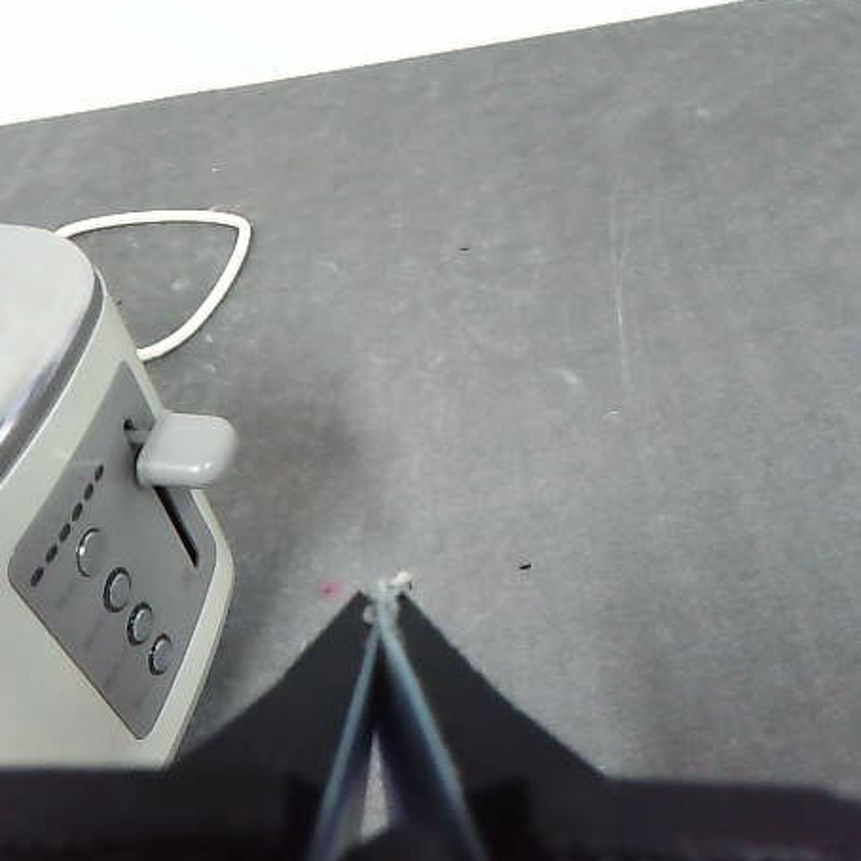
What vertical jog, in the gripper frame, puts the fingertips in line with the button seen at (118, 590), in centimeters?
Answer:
7.0 centimeters down
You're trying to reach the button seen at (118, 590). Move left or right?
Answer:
Left
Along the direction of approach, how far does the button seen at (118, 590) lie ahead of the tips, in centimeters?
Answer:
Approximately 12.2 centimeters
